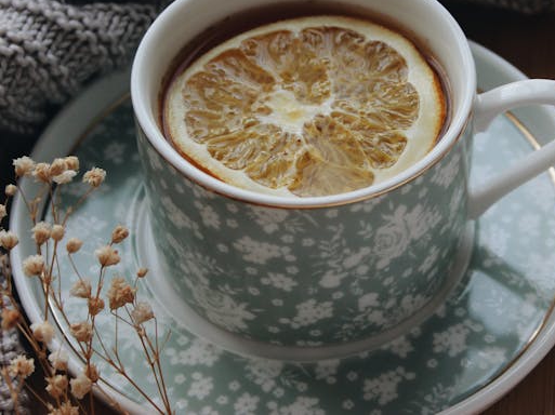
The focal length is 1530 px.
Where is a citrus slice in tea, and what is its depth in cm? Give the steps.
Pixel: (307, 106)
Opposite edges: (164, 117), (444, 97)
Size in pixels = sqrt((444 - 164)^2 + (117 - 97)^2) = 281 px
Physical size: about 6.9 cm
Depth = focal length * physical size / size in pixels = 1530 * 6.9 / 281 = 37.6 cm
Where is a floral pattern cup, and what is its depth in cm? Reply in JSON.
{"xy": [342, 231], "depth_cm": 34.9}
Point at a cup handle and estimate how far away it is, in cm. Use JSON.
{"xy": [536, 157], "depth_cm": 38.8}
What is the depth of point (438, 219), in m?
0.368
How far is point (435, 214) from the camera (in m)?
0.365
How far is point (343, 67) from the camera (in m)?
0.384
